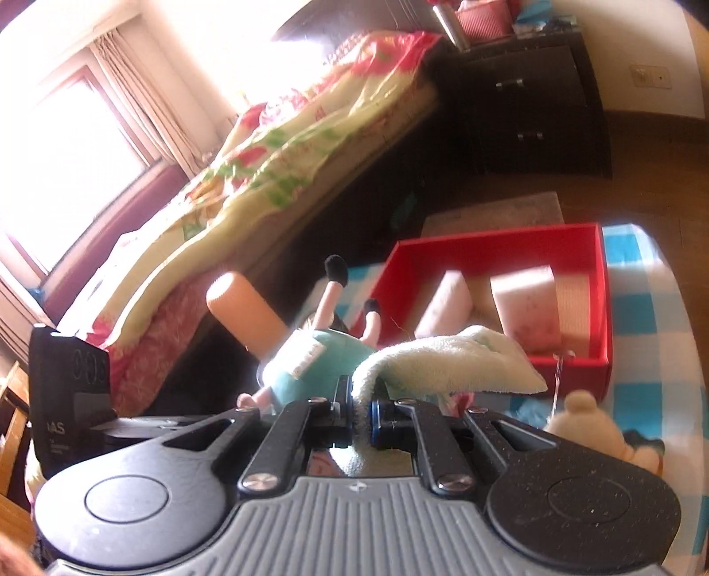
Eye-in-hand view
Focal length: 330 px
<question>What depth does the camera see pixel column 232, row 41 at? Measure in inches.</question>
<answer>65.0 in</answer>
<question>What depth does the camera see pixel column 382, row 124 at? Measure in inches.</question>
<answer>31.5 in</answer>
<question>What depth does the camera see pixel column 429, row 47 at? Measure in inches.</question>
<answer>32.4 in</answer>
<question>What depth does the camera see pixel column 523, row 402 at? Measure in inches.</question>
<answer>11.4 in</answer>
<question>What depth does the camera see pixel column 134, row 184 at? Measure in inches.</question>
<answer>87.2 in</answer>
<question>What depth does the camera see pixel column 227, row 313 at? Measure in inches.</question>
<answer>14.3 in</answer>
<question>Compute the depth of pixel column 579, row 245 in camera coordinates. Measure in inches.</question>
<answer>12.6 in</answer>
